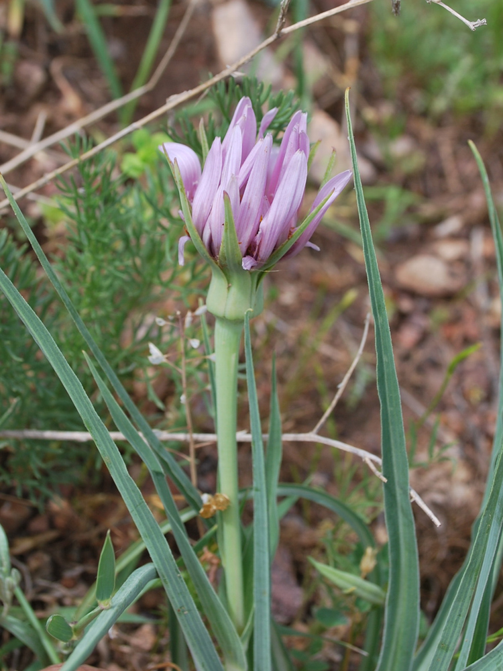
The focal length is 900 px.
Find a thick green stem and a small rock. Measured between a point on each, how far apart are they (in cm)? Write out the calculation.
Thick green stem: at (228, 459), depth: about 26.4 cm
Small rock: at (429, 276), depth: about 53.9 cm
Offset in the image plane: about 13.5 cm
Depth offset = 53.9 - 26.4 = 27.5 cm
Total distance = sqrt(offset in the image plane^2 + depth offset^2) = sqrt(13.5^2 + 27.5^2) = 30.6 cm
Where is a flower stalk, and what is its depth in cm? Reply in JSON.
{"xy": [240, 259], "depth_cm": 24.0}
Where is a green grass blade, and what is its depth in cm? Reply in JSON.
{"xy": [273, 466], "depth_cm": 27.7}
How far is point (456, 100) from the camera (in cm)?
62.0
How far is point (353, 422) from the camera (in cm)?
45.7
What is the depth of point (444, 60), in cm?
61.4
